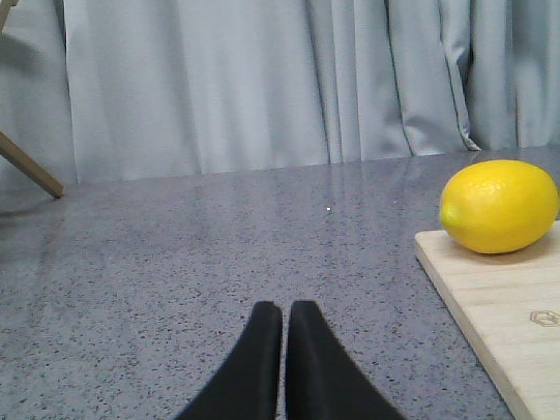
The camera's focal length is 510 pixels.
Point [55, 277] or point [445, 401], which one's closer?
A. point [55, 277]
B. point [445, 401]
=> B.
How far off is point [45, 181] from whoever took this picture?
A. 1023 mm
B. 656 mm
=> B.
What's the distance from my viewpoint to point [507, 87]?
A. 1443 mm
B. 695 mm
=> B.
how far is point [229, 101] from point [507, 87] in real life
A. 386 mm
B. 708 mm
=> A.
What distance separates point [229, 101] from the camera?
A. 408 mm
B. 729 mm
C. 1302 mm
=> B.
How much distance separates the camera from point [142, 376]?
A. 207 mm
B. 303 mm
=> B.
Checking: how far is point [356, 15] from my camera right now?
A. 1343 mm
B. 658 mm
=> B.
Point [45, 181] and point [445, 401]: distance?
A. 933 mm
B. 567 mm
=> B.
